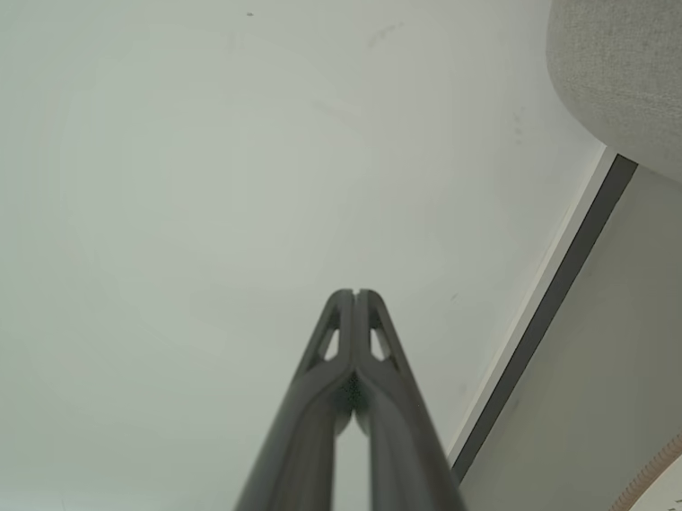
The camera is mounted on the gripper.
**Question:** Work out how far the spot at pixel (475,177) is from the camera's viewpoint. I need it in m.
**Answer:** 0.650 m

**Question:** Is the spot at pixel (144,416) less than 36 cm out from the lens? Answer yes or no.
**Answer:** No

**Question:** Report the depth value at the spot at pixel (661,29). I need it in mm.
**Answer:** 222 mm

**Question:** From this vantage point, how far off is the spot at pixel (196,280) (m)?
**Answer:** 0.708 m

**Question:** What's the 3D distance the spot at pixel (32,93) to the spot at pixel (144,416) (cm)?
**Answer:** 57.5 cm

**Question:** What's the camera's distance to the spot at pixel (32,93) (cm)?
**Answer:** 57.6 cm

